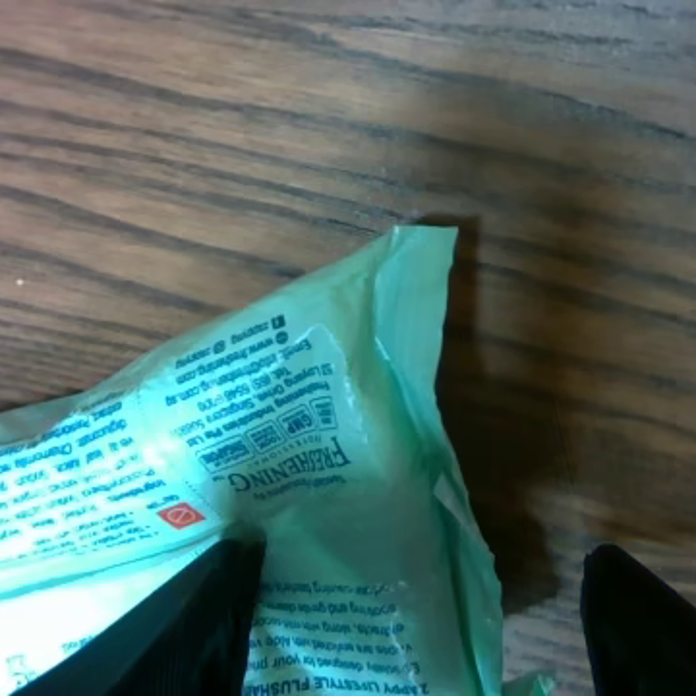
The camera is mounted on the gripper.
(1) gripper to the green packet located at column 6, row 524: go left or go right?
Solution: left
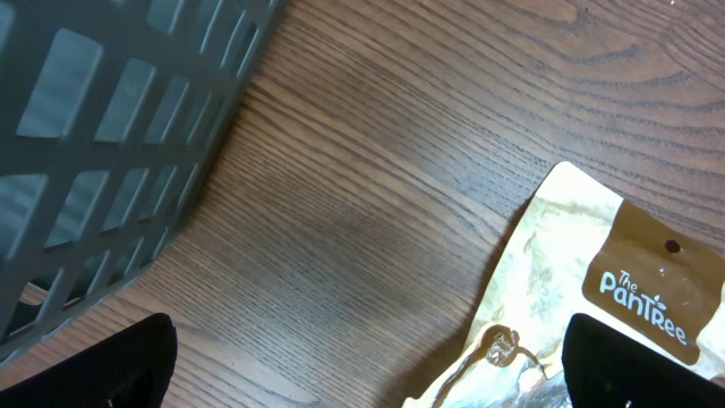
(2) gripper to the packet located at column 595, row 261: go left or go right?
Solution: right
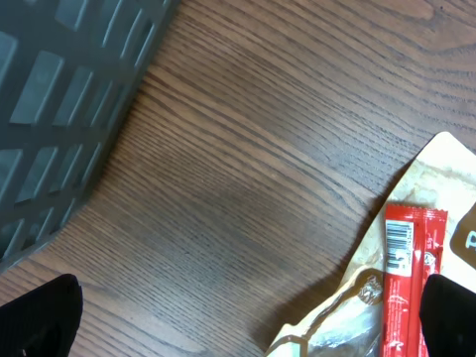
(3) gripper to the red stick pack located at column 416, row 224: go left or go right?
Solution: right
